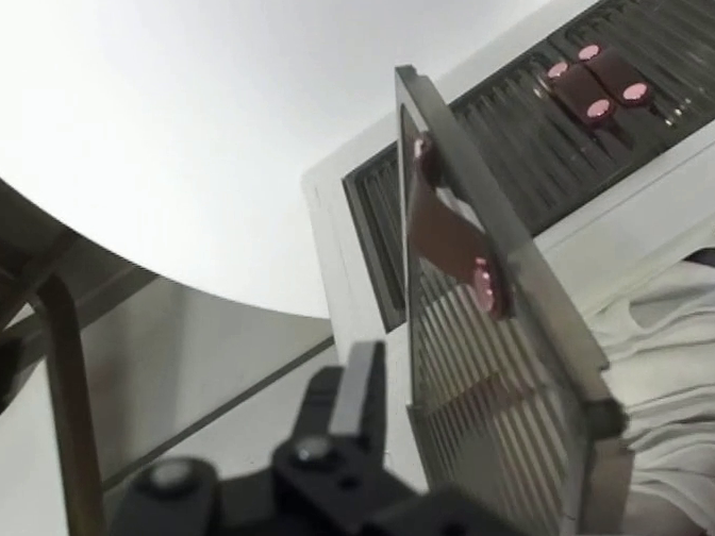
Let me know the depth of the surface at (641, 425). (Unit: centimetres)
40.8 cm.
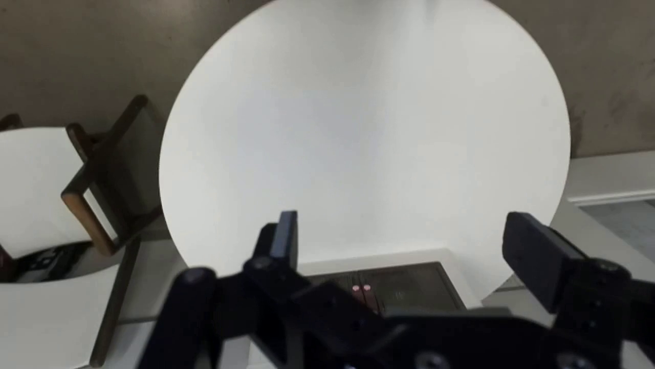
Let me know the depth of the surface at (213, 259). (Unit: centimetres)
90.6 cm.
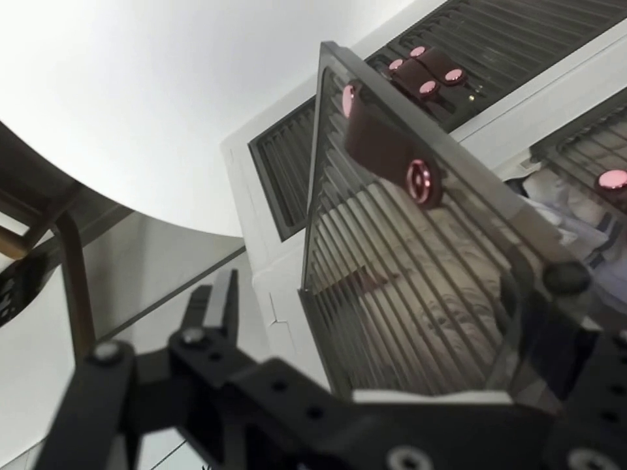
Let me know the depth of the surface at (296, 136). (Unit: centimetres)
54.8 cm.
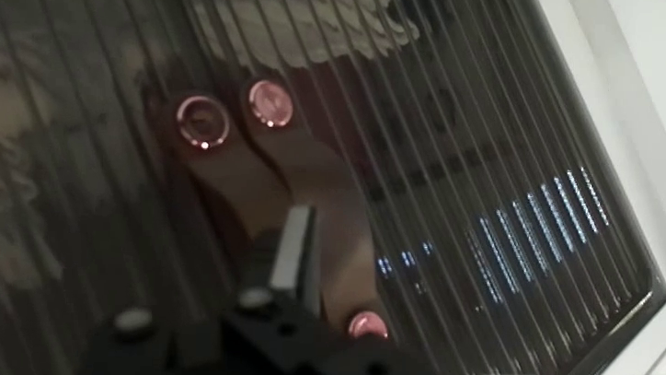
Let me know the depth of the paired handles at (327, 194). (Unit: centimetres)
20.1 cm.
